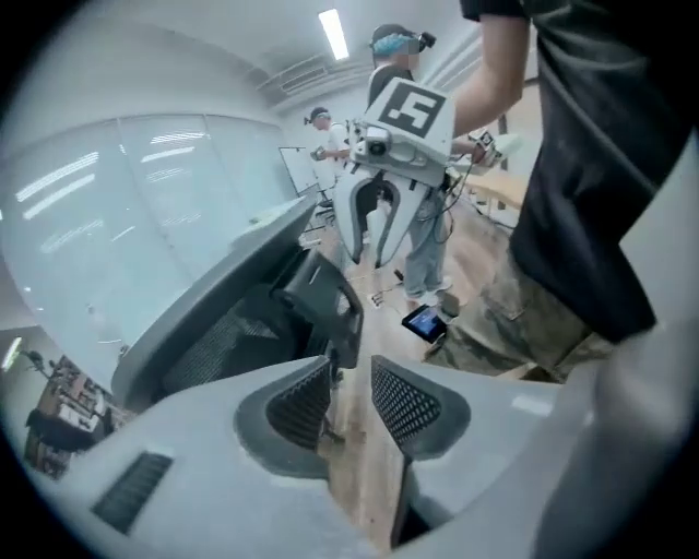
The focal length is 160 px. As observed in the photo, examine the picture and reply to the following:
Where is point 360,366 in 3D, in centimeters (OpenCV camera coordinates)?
(7.8, 59.7, 102.7)

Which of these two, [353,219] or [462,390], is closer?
[462,390]

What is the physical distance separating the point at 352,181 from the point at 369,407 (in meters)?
1.07

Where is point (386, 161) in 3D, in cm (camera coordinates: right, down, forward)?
(3.7, -11.9, 14.6)

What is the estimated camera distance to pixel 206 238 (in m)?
1.35

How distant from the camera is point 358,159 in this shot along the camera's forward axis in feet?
0.50

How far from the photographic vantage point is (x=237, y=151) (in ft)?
5.67

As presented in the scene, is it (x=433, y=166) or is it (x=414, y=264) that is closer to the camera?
(x=433, y=166)

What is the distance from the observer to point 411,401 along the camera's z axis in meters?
0.07

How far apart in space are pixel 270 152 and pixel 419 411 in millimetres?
3749

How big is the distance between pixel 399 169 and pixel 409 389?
0.614ft

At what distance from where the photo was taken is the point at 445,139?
0.11m

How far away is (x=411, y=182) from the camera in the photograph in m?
0.16

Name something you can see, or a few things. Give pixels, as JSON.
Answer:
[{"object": "tablet", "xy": [422, 321]}]

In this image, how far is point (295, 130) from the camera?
114.08 inches

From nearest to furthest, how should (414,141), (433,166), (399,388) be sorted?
(399,388) → (414,141) → (433,166)

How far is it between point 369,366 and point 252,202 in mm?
2499

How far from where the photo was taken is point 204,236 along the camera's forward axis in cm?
132.8
